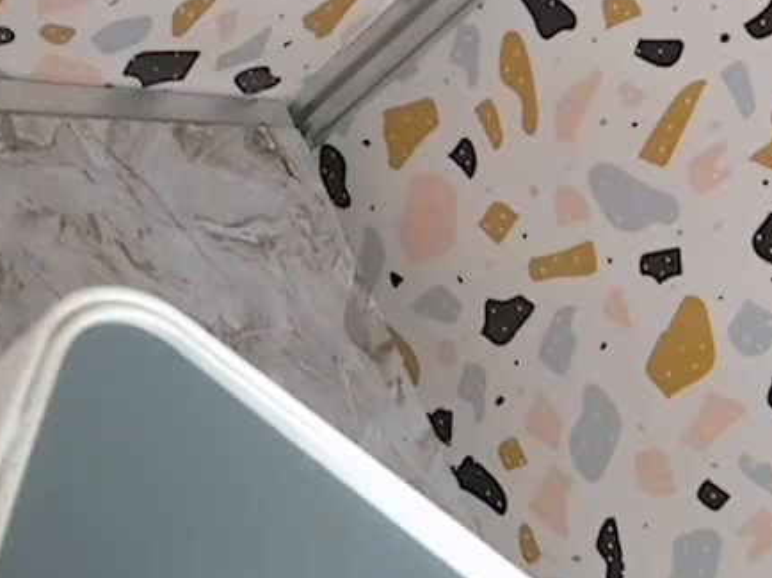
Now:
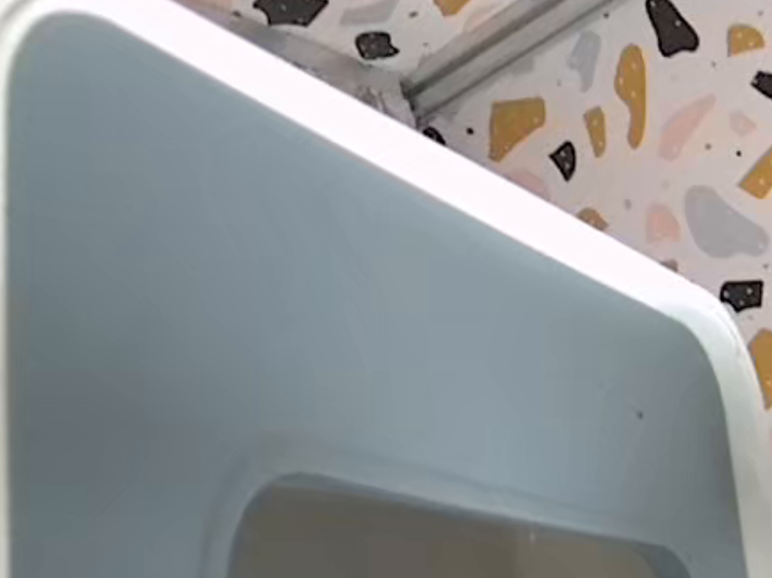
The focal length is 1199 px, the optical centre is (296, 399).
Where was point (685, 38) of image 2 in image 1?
[562, 17]
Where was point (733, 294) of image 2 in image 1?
[654, 266]
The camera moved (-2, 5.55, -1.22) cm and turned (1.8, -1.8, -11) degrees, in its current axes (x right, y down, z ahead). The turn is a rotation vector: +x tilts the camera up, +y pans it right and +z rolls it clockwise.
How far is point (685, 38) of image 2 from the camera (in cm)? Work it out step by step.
Same point in image 1: (562, 17)
Lens distortion: small, but non-square pixels can throw off triangulation
Depth ~ 78.7 cm
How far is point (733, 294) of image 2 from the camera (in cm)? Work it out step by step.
Same point in image 1: (654, 266)
Lens distortion: small, but non-square pixels can throw off triangulation
Depth ~ 77.6 cm
